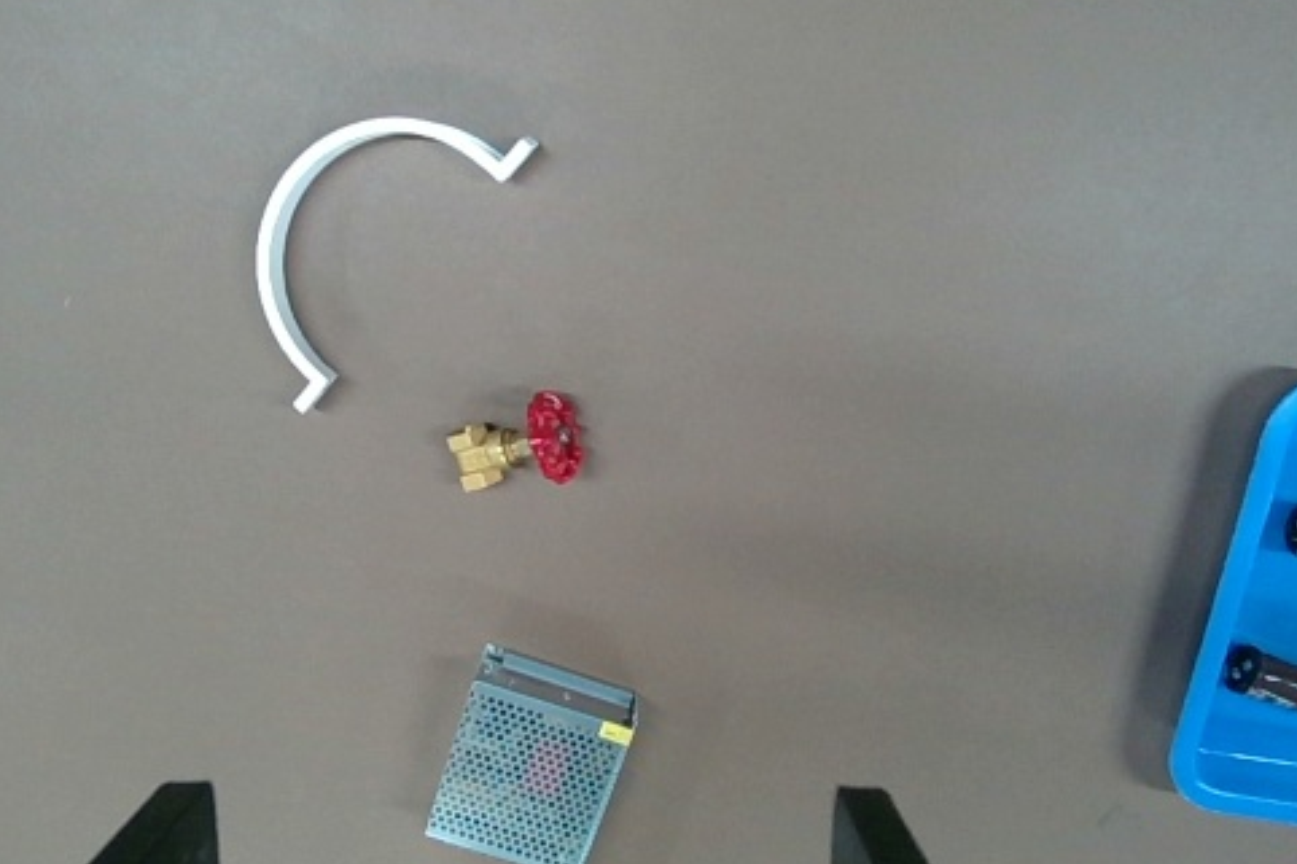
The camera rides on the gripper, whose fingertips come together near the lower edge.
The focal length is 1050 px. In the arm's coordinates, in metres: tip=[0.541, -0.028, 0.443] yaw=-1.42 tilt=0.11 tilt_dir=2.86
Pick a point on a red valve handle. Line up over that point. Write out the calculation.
Red valve handle: at (555, 432)
Where the gripper would land: (607, 413)
Error right in the image ≈ -0.028 m
Error up in the image ≈ -0.004 m
Image right, in the arm's axes = (cos(yaw), sin(yaw)) = (cos(-1.42), sin(-1.42)) = (0.150, -0.989)
Image up, in the arm's axes = (-sin(yaw), cos(yaw)) = (0.989, 0.150)
Move = error right × image right + error up × image up = -0.028 × (0.150, -0.989) + (-0.004) × (0.989, 0.150) = (-0.008, 0.027) m
Goal = tip + move = (0.541, -0.028) + (-0.008, 0.027) = (0.533, -0.001) m
Distance to move = √((-0.008)² + 0.027²) = 0.028 m
Lined up already (within 0.02 m)? 0.028 ≥ 0.02, so no
